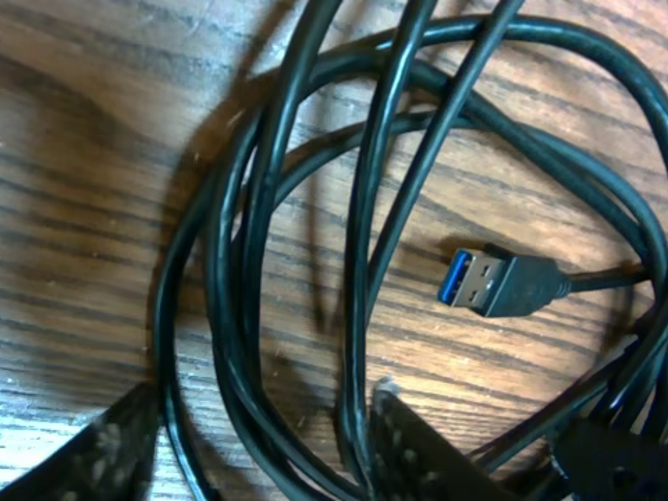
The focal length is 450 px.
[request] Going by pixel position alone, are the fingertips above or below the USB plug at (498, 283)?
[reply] below
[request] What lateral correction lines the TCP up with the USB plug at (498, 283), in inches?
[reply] right: 2.2 in
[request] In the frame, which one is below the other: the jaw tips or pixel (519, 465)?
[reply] pixel (519, 465)
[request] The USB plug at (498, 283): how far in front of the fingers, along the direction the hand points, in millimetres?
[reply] about 21 mm
